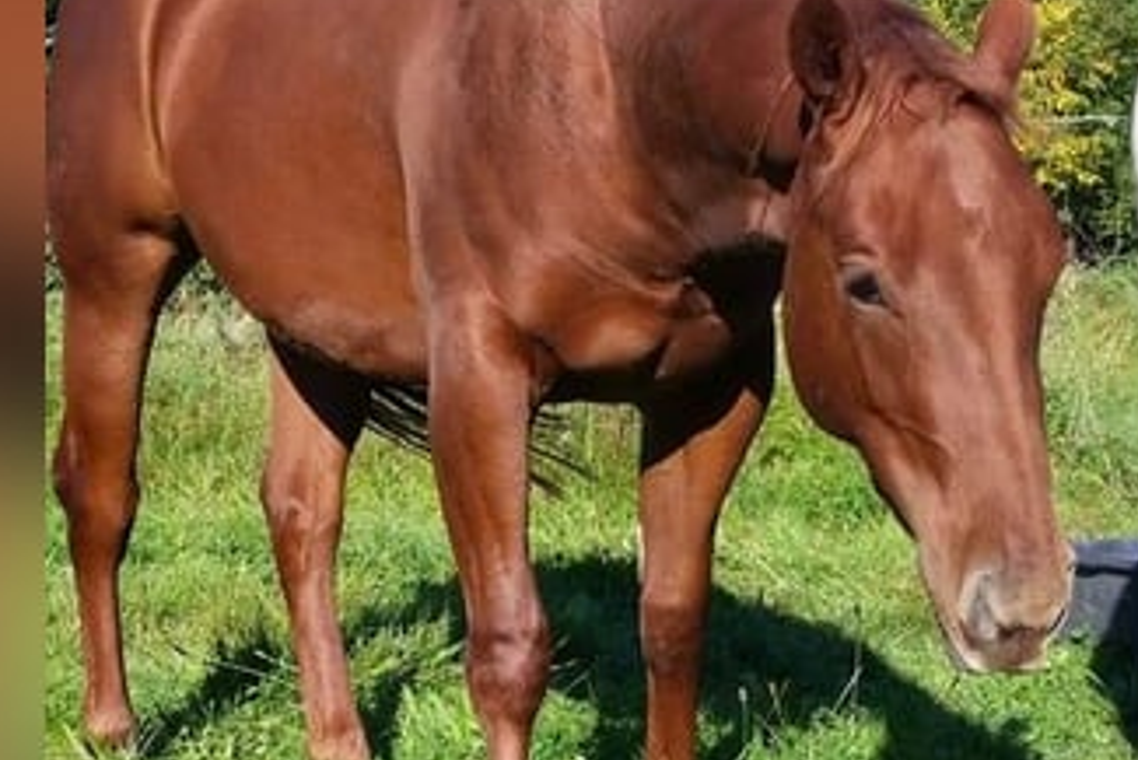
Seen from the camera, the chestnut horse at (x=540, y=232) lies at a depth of 2.94 m.
